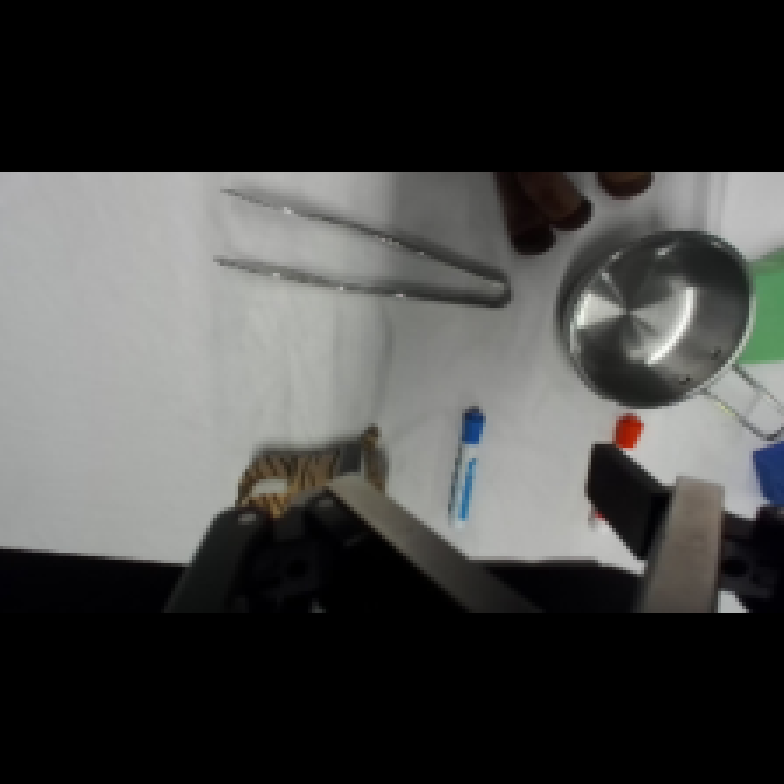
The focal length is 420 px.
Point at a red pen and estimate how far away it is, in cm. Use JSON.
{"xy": [628, 428], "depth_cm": 38.1}
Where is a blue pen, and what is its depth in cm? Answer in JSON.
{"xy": [467, 463], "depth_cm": 39.7}
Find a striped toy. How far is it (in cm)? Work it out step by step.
Location: (316, 470)
Endpoints: (240, 489), (384, 460)
Size in pixels = √((384 − 240)² + (489 − 460)²) = 147 px
Real size ≈ 13.1 cm
Distance = focal length × real size ÷ size in pixels = 420 × 13.1 ÷ 147 = 37.4 cm
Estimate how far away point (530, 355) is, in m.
0.371
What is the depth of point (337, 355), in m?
0.373
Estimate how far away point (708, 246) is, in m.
0.296
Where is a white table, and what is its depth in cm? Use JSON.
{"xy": [141, 351], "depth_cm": 37.6}
